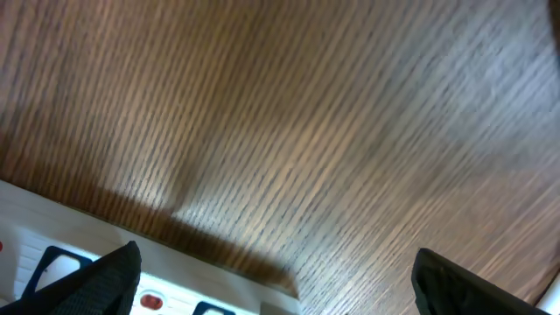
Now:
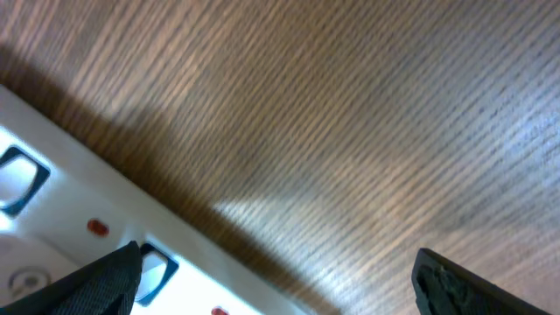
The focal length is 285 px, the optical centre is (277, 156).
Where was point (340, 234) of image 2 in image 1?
[260, 193]
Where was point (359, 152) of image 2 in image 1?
[251, 105]
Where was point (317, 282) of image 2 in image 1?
[253, 247]
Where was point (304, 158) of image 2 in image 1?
[200, 124]
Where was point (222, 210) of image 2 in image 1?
[135, 197]
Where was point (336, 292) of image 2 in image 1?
[275, 253]
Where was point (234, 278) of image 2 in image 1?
[161, 263]
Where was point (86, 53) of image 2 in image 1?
out of view
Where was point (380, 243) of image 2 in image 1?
[301, 193]
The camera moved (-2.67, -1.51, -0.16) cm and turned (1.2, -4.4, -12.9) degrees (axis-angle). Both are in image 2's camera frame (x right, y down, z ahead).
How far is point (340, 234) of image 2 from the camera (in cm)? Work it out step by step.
In image 1: (260, 193)
Lens distortion: small
Without the rotation = (260, 193) rotated by (-1.2, 4.4, 12.9) degrees = (273, 197)
Disparity in x = 273 - 340 = -67 px
Pixels from centre = 273 - 277 = -4 px
Depth = (focal length * move right - pixels from centre * move ahead) / disparity = (285 * (-2.67) - (-4) * (-0.16)) / (-67) = (-760.95 - 0.64) / (-67) = -761.59 / (-67) = 11.4 cm
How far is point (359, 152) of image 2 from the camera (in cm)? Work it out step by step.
In image 1: (251, 105)
Lens distortion: small
Without the rotation = (251, 105) rotated by (-1.2, 4.4, 12.9) degrees = (284, 109)
Disparity in x = 284 - 359 = -75 px
Pixels from centre = 284 - 277 = 7 px
Depth = (focal length * move right - pixels from centre * move ahead) / disparity = (285 * (-2.67) - 7 * (-0.16)) / (-75) = (-760.95 - (-1.12)) / (-75) = -759.83 / (-75) = 10.1 cm
